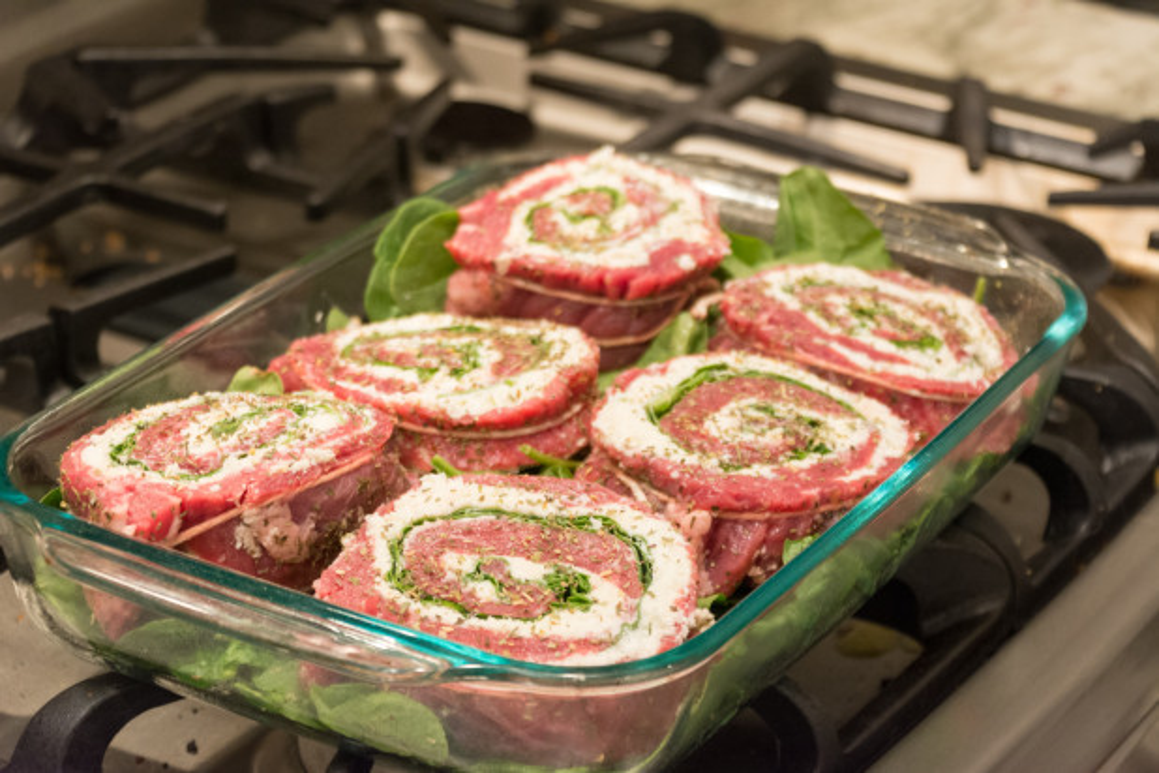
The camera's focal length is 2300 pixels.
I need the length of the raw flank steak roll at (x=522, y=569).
The longest measurement of the raw flank steak roll at (x=522, y=569) is around 0.091 m.
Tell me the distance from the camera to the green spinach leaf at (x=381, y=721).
From where the picture was taken, the green spinach leaf at (x=381, y=721) is about 0.558 m away.
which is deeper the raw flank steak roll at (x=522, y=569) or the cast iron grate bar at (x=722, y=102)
Ranking the raw flank steak roll at (x=522, y=569) and the cast iron grate bar at (x=722, y=102) by depth, the farther comes out as the cast iron grate bar.
